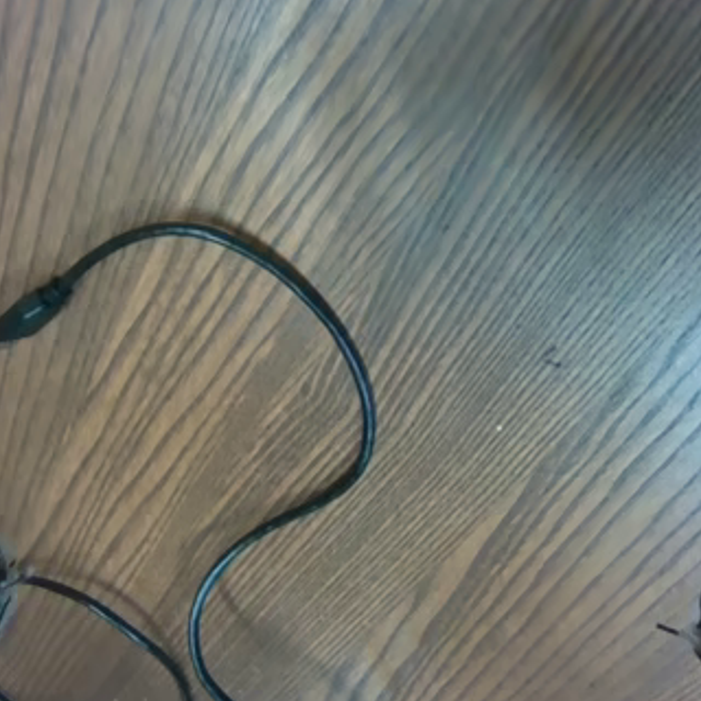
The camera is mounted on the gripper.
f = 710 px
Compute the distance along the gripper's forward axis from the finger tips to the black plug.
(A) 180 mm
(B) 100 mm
(A) 180 mm
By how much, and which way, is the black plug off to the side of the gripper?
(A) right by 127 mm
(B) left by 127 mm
(B) left by 127 mm
